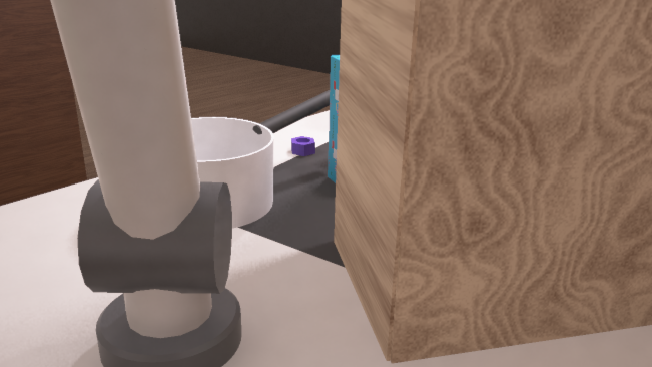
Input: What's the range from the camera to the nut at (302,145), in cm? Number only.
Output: 100.3
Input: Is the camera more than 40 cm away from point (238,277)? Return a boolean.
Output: true
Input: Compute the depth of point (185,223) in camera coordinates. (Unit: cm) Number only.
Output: 48.1
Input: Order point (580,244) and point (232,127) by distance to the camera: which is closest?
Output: point (580,244)
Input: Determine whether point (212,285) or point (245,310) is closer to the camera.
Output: point (212,285)
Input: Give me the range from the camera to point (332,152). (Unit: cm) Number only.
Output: 90.4
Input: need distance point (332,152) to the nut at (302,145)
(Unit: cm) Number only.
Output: 11.1
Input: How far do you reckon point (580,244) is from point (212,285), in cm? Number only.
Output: 32.8
